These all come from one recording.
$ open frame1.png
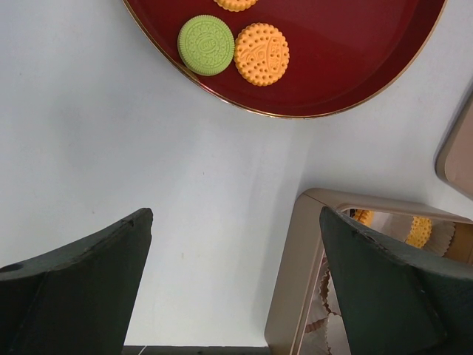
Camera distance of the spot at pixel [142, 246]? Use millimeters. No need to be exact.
135 mm
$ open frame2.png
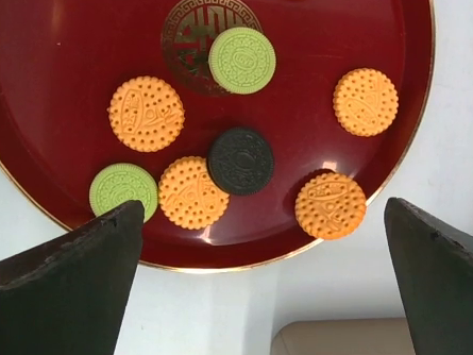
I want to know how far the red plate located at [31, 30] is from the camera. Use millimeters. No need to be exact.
272 mm
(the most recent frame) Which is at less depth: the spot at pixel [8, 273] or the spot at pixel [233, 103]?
the spot at pixel [8, 273]
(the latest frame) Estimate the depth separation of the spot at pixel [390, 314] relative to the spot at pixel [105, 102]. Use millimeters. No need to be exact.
48 mm
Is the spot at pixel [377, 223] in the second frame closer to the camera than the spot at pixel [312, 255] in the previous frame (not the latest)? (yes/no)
no
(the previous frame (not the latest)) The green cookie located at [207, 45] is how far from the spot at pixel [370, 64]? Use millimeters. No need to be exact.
158 mm
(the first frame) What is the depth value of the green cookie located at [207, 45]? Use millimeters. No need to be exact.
225 mm
